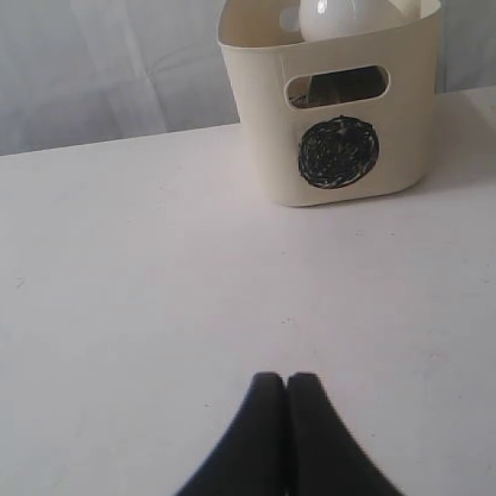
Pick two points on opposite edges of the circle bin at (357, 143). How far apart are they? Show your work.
Real span ≈ 15.8 cm
Opposite edges: (237, 102), (433, 102)
Span in the image = 433 - 237 = 196 px
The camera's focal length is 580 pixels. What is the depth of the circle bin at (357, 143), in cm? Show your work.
Depth = focal length × real span / span in the image = 580 × 15.8 / 196 = 46.8 cm
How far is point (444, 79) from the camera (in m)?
0.727
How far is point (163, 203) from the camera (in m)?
0.565
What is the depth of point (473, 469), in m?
0.283
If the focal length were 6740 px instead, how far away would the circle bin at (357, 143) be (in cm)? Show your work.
Depth = focal length × real span / span in the image = 6740 × 15.8 / 196 = 543.3 cm
